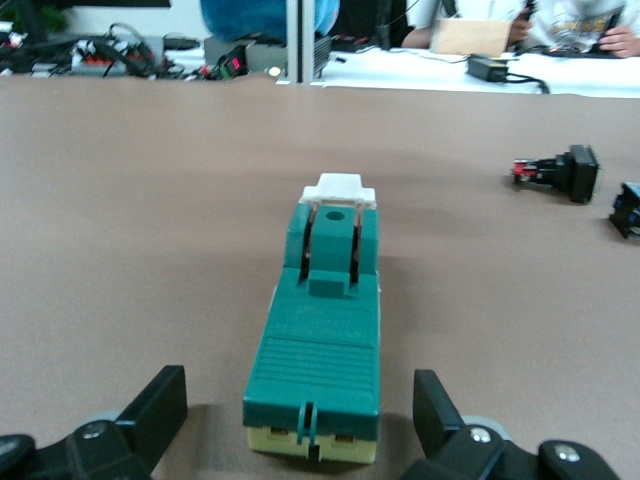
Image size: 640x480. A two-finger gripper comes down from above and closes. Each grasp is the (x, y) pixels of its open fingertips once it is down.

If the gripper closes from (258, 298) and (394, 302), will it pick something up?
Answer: Yes

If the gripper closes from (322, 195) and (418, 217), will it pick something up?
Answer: No

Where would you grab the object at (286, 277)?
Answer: [[258, 292], [400, 305]]

